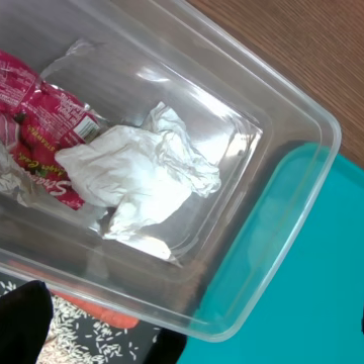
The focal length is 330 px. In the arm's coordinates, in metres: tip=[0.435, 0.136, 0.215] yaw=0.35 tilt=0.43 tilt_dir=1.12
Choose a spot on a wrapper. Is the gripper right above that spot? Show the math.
Wrapper: pixel (25, 111)
Where the gripper would land: (137, 189)
Offset right in the image ≈ -0.079 m
Offset up in the image ≈ 0.060 m
Image right, in the arm's axes = (cos(yaw), sin(yaw)) = (cos(0.35), sin(0.35)) = (0.939, 0.343)
Image up, in the arm's axes = (-sin(yaw), cos(yaw)) = (-0.343, 0.939)
Move = offset right × image right + offset up × image up = -0.079 × (0.939, 0.343) + 0.060 × (-0.343, 0.939) = (-0.095, 0.029) m
New position = tip + move = (0.435, 0.136) + (-0.095, 0.029) = (0.340, 0.165) m
Distance to move = √((-0.095)² + 0.029²) = 0.099 m
Lined up (within 0.02 m)? 0.099 ≥ 0.02, so no
